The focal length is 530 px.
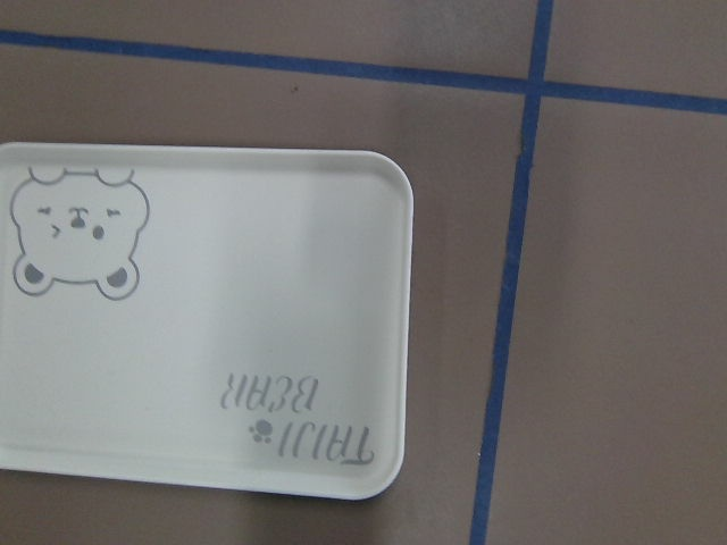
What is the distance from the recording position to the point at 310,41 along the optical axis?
361mm

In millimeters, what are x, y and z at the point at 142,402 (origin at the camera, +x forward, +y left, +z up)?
(361, 153, -91)

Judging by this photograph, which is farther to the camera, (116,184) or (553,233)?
(116,184)

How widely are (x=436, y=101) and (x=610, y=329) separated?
0.19m

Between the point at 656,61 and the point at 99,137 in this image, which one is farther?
the point at 99,137

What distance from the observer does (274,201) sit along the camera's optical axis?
1.176 ft

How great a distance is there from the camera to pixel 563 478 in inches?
13.25

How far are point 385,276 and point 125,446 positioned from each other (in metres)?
0.21

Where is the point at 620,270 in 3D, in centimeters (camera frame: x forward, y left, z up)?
(33.8, -16.5, 0.0)

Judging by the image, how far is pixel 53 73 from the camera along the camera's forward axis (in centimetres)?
37.6

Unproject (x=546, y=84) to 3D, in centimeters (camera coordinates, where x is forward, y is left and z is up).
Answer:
(34.6, -12.0, 12.3)

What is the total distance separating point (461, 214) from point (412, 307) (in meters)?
0.07

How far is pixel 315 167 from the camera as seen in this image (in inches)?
13.99

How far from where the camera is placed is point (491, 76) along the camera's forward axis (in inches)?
13.75

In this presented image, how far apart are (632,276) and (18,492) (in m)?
0.44

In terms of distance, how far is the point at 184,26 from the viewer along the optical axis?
369 millimetres

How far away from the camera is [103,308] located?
0.37 meters

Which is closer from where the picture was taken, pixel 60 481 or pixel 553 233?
pixel 553 233

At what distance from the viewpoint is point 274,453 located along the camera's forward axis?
0.35 m

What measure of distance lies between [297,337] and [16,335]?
0.658 feet

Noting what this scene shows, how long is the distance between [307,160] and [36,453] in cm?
27.6
